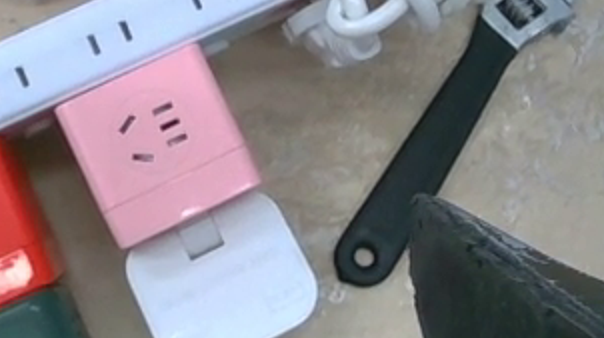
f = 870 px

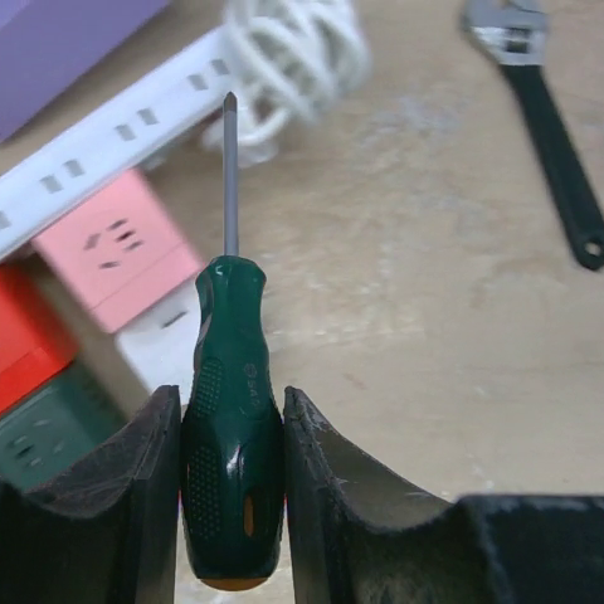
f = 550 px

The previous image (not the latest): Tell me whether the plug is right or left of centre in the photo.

Left

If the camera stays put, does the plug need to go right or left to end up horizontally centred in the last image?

Right

